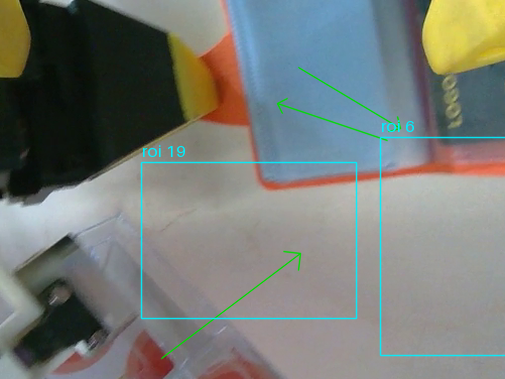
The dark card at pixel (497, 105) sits 0.131 metres from the camera.
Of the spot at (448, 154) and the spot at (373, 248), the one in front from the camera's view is the spot at (448, 154).
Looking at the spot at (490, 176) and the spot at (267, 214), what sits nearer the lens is the spot at (490, 176).
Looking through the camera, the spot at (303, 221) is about 0.179 metres away.
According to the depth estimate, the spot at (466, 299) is 0.148 metres from the camera.
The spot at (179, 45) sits 0.157 metres from the camera.
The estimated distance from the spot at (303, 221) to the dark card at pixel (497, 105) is 0.085 metres.
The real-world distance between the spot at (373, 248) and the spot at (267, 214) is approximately 0.051 metres.
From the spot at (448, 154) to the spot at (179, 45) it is 0.109 metres.
